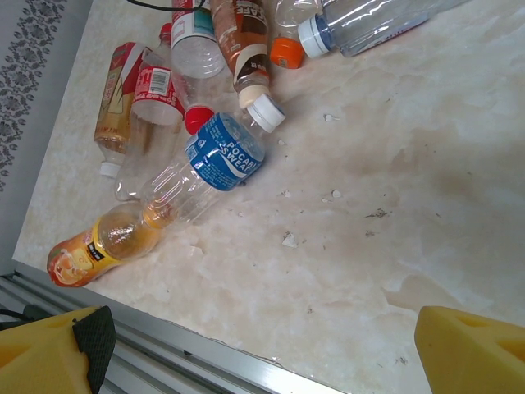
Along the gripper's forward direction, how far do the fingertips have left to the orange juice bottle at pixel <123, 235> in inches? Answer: approx. 9.1 in
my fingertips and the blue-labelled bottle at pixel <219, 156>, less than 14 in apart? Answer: yes
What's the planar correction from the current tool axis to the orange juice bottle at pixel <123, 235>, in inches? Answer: left by 6.0 in; down by 4.5 in
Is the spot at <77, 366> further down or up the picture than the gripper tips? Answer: down
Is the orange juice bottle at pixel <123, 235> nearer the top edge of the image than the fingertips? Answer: yes
